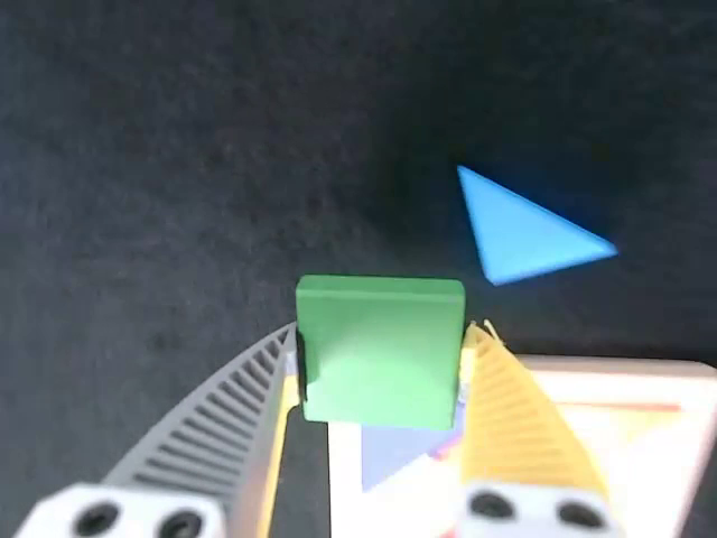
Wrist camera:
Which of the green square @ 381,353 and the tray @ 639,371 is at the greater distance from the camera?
The tray
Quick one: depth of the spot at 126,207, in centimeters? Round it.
16 centimeters
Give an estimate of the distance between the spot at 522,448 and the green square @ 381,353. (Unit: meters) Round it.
0.04 meters
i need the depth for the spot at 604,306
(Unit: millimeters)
156 millimeters
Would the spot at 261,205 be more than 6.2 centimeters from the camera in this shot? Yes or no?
Yes
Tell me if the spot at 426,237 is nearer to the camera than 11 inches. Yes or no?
Yes
